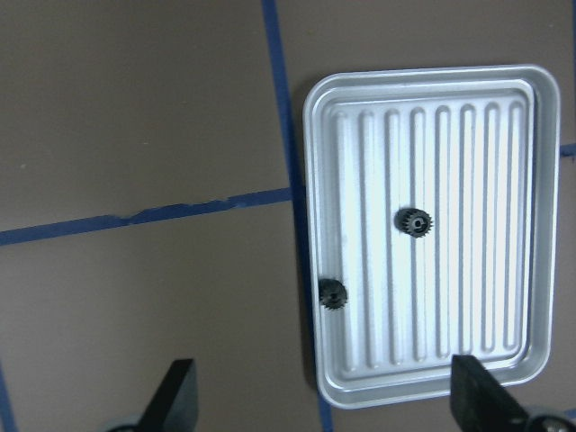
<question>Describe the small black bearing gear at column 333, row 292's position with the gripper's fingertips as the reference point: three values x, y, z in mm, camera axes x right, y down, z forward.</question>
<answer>(23, 3, 175)</answer>
